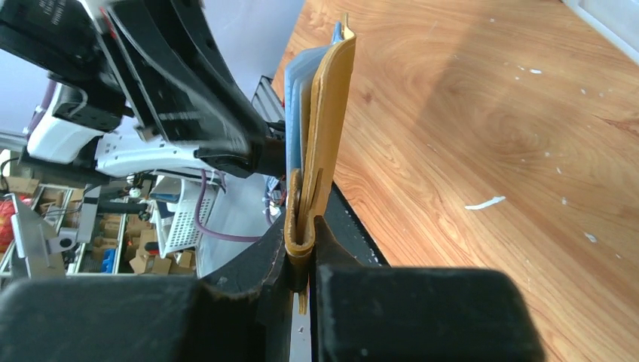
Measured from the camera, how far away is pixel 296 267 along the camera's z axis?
10.1 cm

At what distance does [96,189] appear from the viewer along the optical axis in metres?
0.761

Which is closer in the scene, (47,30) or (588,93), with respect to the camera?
(588,93)

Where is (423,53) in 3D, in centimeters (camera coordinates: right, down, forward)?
(11.4, -13.4, 34.3)

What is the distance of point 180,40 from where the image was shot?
0.732 feet

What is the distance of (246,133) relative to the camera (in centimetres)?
21.8

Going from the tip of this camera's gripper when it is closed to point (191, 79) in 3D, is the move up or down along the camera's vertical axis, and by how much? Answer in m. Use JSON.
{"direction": "up", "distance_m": 0.085}

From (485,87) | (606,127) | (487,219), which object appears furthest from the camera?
(485,87)

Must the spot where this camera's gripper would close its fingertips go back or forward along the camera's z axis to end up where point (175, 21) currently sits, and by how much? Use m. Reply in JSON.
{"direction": "forward", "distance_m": 0.073}

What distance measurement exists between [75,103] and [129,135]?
167 mm

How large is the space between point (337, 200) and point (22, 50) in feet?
1.096

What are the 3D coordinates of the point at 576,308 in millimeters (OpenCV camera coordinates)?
(159, 79, 196)

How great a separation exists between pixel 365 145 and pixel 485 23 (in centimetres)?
17.6

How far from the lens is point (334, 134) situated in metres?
0.124

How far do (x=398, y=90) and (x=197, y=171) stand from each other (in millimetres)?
639

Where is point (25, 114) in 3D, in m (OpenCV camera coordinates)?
(-0.595, -0.133, 0.654)

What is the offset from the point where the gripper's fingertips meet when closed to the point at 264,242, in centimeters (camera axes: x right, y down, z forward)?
(-1.0, 0.2, -4.6)

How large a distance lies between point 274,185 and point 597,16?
0.483 metres

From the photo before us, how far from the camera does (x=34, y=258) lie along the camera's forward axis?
61.3 cm

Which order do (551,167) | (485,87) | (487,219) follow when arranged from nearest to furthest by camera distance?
(551,167), (487,219), (485,87)

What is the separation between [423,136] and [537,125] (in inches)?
4.12

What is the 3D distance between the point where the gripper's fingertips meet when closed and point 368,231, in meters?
0.233

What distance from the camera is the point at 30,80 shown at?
0.622 metres

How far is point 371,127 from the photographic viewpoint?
0.395m

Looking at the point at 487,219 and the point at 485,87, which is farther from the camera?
the point at 485,87

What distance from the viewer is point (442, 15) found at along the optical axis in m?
0.329
